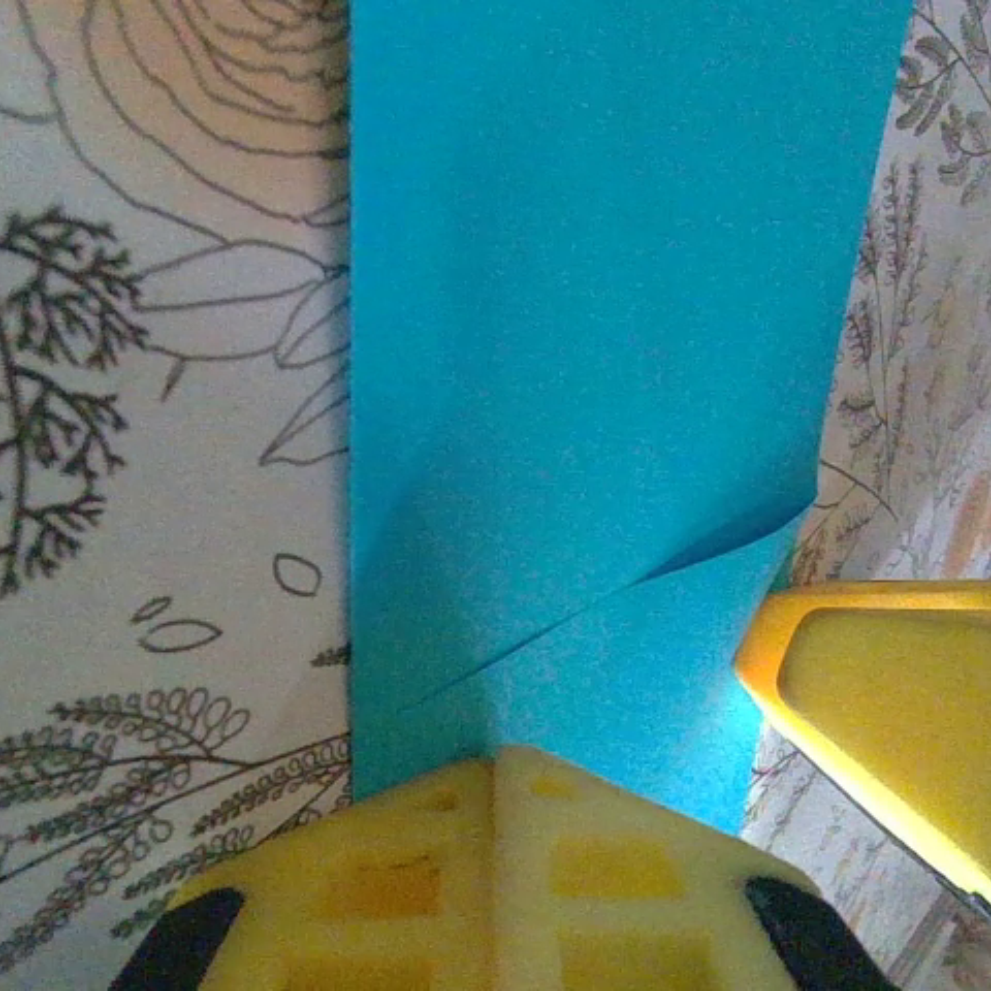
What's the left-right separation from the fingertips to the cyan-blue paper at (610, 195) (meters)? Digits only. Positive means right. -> 0.011
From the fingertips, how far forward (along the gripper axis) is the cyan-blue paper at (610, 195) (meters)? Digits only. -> 0.015
